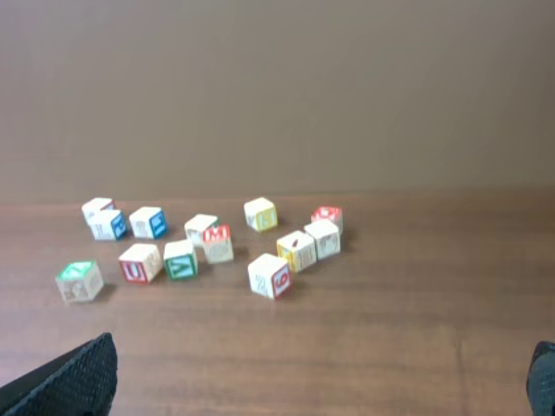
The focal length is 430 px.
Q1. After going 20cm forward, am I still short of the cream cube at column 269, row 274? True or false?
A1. True

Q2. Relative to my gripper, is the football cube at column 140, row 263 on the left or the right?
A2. Should be left.

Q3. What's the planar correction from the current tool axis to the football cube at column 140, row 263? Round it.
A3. It's 20cm left and 17cm down in the gripper's frame.

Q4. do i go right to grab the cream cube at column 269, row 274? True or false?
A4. False

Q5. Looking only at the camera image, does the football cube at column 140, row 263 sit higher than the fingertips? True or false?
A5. True.

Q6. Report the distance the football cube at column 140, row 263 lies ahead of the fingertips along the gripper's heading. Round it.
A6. 31cm ahead.

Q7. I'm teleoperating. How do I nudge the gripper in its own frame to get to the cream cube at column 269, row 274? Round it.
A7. The hand-frame displacement from the fingertips to the cream cube at column 269, row 274 is 5cm left, 16cm down and 28cm forward.

